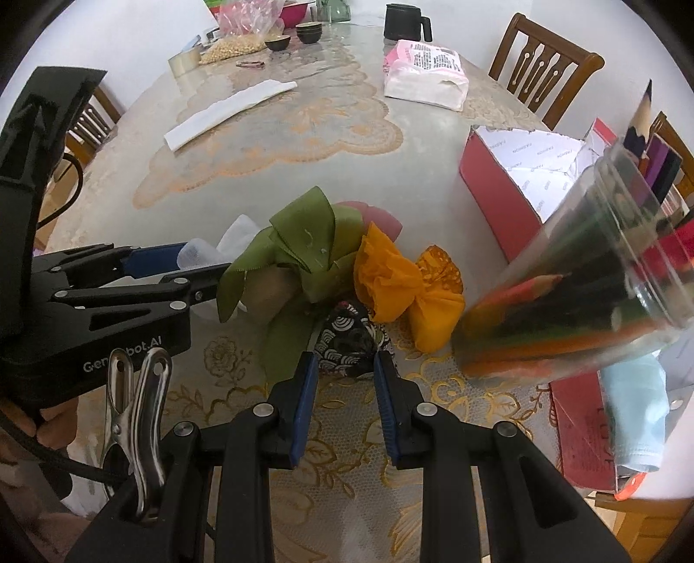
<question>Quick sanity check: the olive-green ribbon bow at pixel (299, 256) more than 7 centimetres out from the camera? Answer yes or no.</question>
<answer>Yes</answer>
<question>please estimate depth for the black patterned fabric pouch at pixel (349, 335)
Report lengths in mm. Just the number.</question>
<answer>117</answer>
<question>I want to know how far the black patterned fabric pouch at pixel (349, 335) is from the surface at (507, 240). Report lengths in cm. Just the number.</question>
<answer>13.4</answer>
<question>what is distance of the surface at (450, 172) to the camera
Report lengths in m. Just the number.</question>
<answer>0.207</answer>
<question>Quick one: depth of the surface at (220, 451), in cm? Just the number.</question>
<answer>6.2</answer>
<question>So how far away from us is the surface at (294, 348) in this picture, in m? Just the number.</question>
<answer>0.135</answer>
